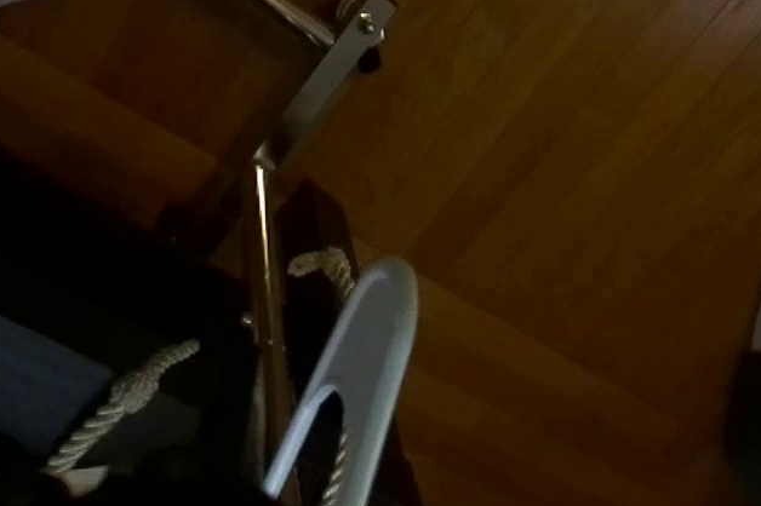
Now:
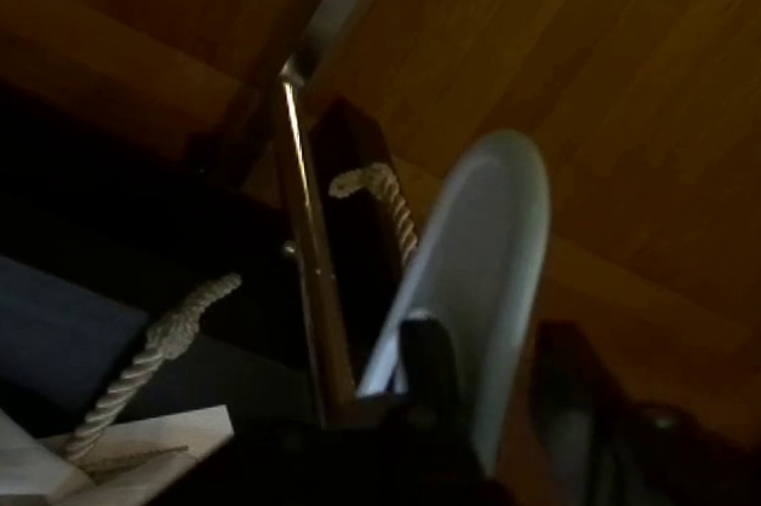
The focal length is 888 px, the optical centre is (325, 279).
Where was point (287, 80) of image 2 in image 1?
[259, 164]
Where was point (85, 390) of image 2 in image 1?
[50, 436]
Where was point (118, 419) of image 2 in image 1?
[77, 464]
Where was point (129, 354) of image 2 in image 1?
[93, 405]
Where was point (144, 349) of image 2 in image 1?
[108, 402]
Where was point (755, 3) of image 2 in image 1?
[690, 124]
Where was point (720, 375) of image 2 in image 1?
[653, 465]
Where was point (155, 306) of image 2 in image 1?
[120, 364]
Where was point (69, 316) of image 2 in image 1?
[42, 368]
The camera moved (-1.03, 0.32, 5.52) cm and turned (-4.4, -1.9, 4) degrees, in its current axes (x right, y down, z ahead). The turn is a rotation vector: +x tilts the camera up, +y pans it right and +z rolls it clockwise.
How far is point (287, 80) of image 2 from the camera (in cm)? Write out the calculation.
Same point in image 1: (259, 164)
Lens distortion: small
Corrected for the turn = (259, 164) rotated by (4.4, 1.9, -4) degrees = (278, 98)
Disparity in y = 98 - 80 = 18 px
Pixels from centre = 98 - 279 = -181 px
Depth = (focal length · move down - pixels from centre · move ahead) / disparity = (888 · 0.32 - (-181) · 5.52) / 18 = (284.16 - (-999.12)) / 18 = 1283.28 / 18 = 71.3 cm
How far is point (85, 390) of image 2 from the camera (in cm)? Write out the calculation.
Same point in image 1: (50, 436)
Lens distortion: small
Corrected for the turn = (50, 436) rotated by (4.4, 1.9, -4) degrees = (94, 383)
Disparity in x = 94 - 85 = 9 px, too small to triangulate
Estimated depth ≈ 42.7 cm
